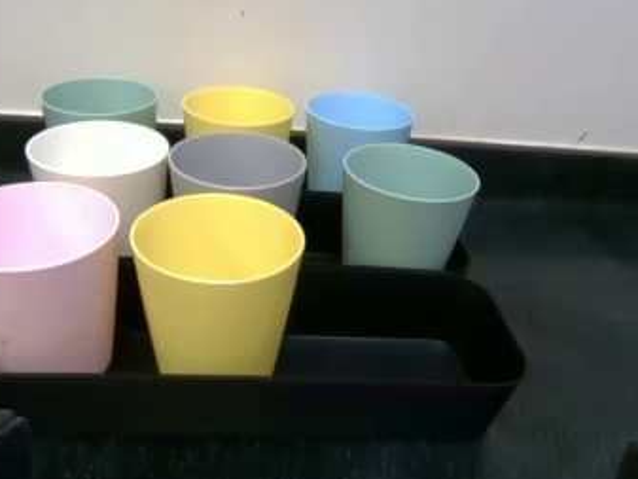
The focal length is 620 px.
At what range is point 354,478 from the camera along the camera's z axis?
0.923 feet

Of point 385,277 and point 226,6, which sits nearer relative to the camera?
point 385,277

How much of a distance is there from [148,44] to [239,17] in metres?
0.076

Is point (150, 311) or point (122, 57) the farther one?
point (122, 57)

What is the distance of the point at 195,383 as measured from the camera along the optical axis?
0.269 meters

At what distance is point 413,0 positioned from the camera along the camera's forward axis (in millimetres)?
488

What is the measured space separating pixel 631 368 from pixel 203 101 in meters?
0.338

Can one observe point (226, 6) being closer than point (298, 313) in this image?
No

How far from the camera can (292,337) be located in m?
0.363

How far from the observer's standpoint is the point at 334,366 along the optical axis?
34.3 cm

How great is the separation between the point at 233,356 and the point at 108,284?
6.9 cm

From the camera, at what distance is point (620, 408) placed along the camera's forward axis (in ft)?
1.118

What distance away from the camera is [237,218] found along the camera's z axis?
12.45 inches

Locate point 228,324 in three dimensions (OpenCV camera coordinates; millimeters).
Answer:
(-41, 38, 270)

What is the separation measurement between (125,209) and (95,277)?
74 millimetres

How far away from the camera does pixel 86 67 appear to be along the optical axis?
497 millimetres

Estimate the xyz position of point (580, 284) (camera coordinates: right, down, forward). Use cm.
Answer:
(18.7, 3.3, 44.8)

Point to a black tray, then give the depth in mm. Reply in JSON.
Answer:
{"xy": [459, 387], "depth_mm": 285}
